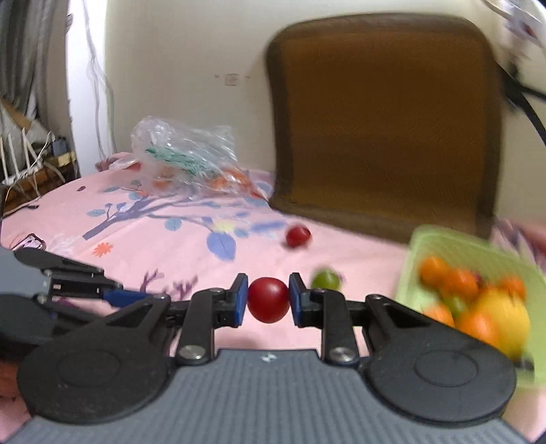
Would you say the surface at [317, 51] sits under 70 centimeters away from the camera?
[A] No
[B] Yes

B

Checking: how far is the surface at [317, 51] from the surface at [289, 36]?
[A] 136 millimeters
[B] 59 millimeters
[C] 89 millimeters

B

